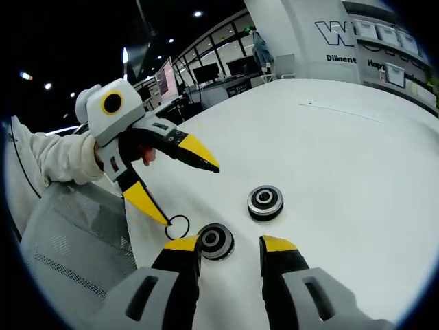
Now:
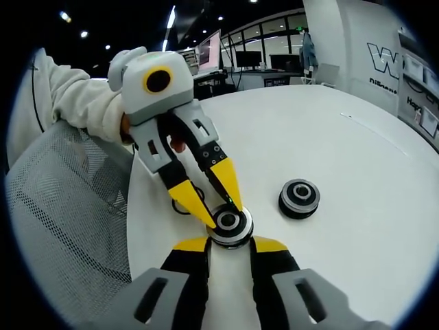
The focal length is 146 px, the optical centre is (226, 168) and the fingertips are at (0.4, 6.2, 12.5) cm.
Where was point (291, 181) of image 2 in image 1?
[254, 190]
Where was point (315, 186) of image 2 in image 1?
[276, 188]
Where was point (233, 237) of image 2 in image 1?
[216, 251]
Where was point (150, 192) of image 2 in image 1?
[149, 230]
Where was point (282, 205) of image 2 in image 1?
[250, 212]
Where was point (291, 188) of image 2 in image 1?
[254, 196]
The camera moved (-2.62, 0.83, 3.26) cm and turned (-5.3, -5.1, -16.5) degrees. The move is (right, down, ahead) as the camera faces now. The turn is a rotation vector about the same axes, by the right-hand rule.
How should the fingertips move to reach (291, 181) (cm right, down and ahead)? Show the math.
Same point in image 1: (254, 190)
Lens distortion: too large to triangulate
Estimated depth ≈ 14.5 cm
Right of the camera ≈ 7.0 cm
Down from the camera ≈ 1.3 cm
From the fingertips = (right, down, depth) − fingertips = (7.0, 1.3, 14.5) − (0.4, 6.2, 12.5) = (6.6, -4.9, 2.0) cm
Is that point where the fingertips would close? no
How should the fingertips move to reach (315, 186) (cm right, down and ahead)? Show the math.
Same point in image 1: (276, 188)
Lens distortion: too large to triangulate
Estimated depth ≈ 13.2 cm
Right of the camera ≈ 9.3 cm
Down from the camera ≈ 1.9 cm
From the fingertips = (right, down, depth) − fingertips = (9.3, 1.9, 13.2) − (0.4, 6.2, 12.5) = (8.9, -4.3, 0.7) cm
Is that point where the fingertips would close? no
